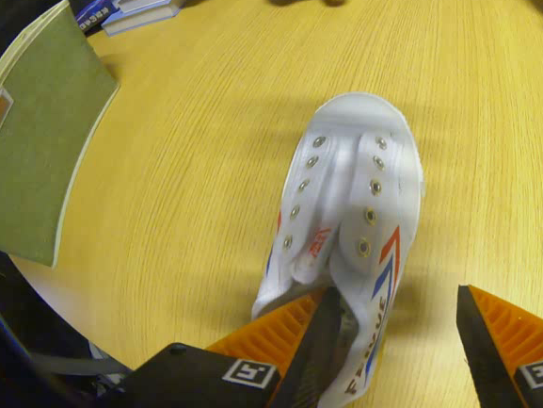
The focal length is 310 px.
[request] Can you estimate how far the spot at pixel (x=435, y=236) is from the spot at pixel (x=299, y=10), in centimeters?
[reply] It comes to 33.6 centimeters.
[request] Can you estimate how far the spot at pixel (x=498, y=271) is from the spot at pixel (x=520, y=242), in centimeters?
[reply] It comes to 3.1 centimeters.
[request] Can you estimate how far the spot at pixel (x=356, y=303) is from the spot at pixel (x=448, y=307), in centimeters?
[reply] It comes to 8.9 centimeters.
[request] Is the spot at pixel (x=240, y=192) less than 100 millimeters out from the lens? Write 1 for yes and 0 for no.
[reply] 0
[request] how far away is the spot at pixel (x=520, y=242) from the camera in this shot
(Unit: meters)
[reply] Close to 0.166 meters.
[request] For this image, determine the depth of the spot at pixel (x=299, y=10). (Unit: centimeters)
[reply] Roughly 31.4 centimeters from the viewpoint.
